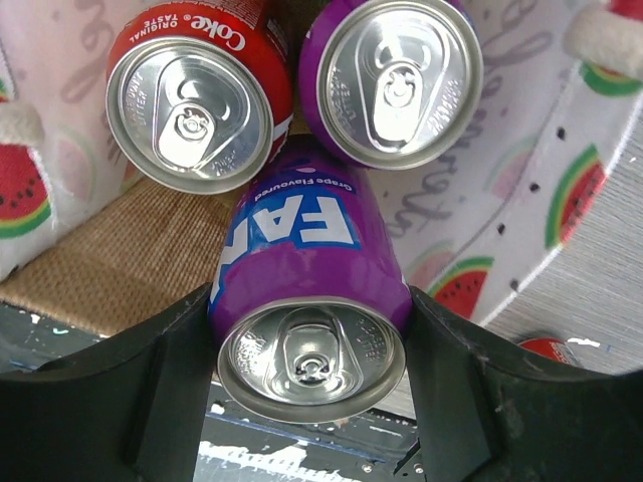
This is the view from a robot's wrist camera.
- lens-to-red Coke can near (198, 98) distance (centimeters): 12.3
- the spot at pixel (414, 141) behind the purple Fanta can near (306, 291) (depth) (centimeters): 3.5
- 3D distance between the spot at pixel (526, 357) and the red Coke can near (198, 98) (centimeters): 11.4
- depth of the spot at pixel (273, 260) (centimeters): 10.7
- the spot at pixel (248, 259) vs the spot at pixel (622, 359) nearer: spot at pixel (248, 259)
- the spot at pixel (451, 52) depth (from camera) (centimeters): 12.1
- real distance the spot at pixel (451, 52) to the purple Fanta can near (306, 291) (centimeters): 8.6
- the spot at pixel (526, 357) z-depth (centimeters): 7.8
